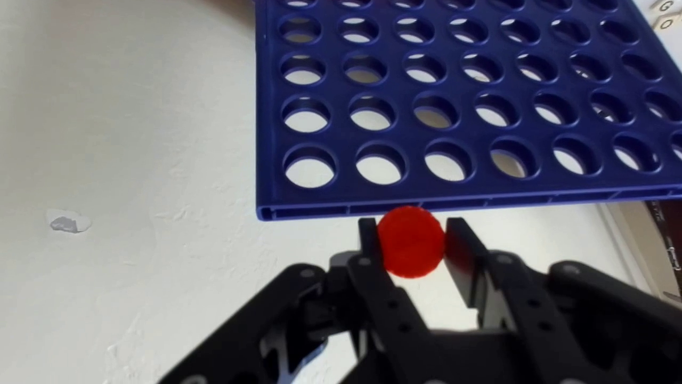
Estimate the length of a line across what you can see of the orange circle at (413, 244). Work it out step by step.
Actual size ≈ 3.0 cm
Opposite edges: (406, 206), (419, 277)
Size in the image = √((419 − 406)² + (277 − 206)²) = 72 px
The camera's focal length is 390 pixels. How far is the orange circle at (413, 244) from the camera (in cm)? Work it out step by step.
Depth = focal length × actual size ÷ size in the image = 390 × 3.0 ÷ 72 = 16.2 cm
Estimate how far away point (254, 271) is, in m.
0.284
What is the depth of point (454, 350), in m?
0.088
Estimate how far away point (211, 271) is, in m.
0.263
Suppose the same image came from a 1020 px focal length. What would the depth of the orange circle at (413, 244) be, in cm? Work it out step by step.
Depth = focal length × actual size ÷ size in the image = 1020 × 3.0 ÷ 72 = 42.5 cm
